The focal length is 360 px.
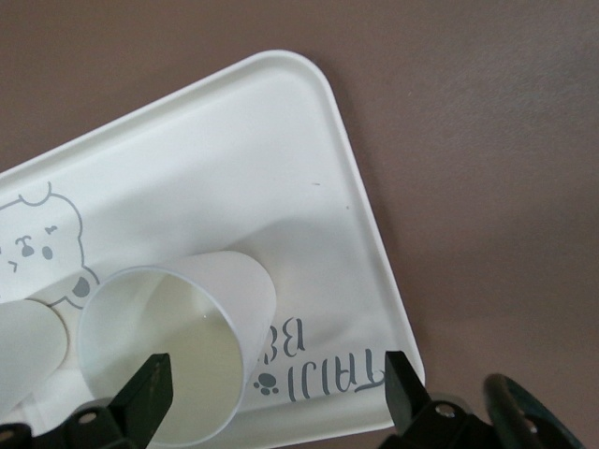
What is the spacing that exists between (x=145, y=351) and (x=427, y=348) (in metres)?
0.154

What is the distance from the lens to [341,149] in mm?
198

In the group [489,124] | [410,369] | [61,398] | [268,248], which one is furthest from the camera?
[61,398]

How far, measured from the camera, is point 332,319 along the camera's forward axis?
0.215 meters

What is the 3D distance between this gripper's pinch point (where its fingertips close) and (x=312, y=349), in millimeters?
61

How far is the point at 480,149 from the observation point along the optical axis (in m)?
0.189

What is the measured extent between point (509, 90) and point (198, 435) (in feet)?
0.711

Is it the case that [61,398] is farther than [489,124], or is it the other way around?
[61,398]

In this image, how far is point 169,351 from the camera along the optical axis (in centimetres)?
19.5

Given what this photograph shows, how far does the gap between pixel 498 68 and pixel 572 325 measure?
0.141m

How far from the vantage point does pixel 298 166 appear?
0.207 m

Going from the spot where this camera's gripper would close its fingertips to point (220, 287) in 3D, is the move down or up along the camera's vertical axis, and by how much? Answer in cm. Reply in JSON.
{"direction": "up", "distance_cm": 3.4}

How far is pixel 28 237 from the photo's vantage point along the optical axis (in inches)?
9.89

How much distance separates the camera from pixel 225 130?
8.35 inches

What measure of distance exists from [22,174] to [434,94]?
0.862 feet

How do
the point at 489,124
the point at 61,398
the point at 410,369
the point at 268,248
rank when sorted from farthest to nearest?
the point at 61,398 → the point at 268,248 → the point at 489,124 → the point at 410,369

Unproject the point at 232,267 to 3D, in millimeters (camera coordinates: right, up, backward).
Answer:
(-35, -21, -185)

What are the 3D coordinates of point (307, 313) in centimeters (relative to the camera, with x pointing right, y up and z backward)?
(0.3, -5.3, -21.8)

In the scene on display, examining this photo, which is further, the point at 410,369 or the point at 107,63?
the point at 107,63

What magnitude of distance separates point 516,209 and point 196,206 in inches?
7.13

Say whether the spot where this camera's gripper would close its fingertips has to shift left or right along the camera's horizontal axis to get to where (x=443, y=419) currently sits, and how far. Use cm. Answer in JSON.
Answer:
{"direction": "right", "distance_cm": 5.0}

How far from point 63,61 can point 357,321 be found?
246mm

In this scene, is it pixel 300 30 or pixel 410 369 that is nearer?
pixel 410 369

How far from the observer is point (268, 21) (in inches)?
7.93

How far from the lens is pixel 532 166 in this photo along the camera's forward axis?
185 mm

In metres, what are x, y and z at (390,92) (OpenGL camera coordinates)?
(0.048, 0.072, -0.194)

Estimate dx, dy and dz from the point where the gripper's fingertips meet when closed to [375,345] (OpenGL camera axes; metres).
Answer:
(0.054, -0.011, -0.048)
